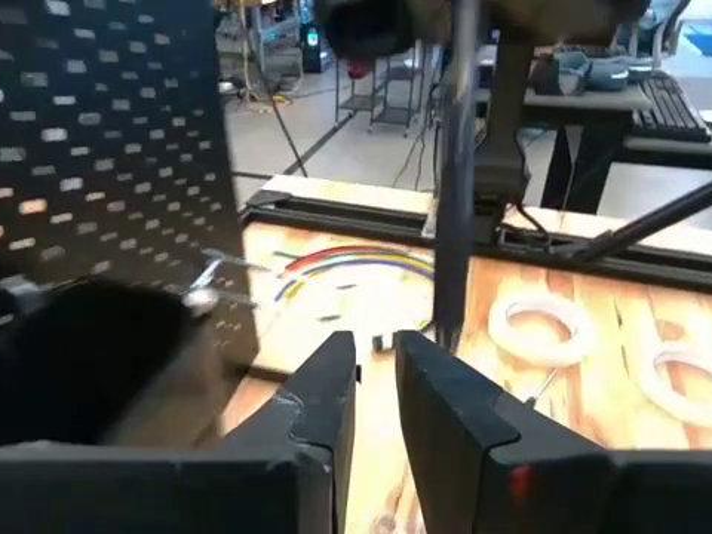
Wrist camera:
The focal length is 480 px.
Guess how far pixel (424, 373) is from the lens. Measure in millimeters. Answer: About 83 millimeters from the camera.
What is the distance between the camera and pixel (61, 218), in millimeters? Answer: 235 millimeters from the camera.
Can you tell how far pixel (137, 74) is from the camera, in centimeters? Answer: The camera is 27.3 centimeters from pixel (137, 74).
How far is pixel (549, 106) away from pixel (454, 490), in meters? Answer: roughly 1.134 meters
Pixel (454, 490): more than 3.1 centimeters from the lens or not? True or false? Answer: True
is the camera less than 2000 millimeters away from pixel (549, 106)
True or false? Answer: True
